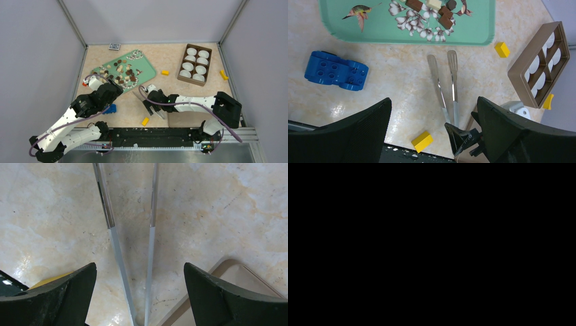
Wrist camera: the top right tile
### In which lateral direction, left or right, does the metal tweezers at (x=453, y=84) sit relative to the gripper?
Right, that's it.

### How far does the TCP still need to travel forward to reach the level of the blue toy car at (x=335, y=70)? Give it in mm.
Approximately 98 mm.

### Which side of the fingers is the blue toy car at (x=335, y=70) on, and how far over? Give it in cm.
Estimate: 17.4 cm left.

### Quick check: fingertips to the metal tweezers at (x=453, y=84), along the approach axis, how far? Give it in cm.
18.9 cm ahead.

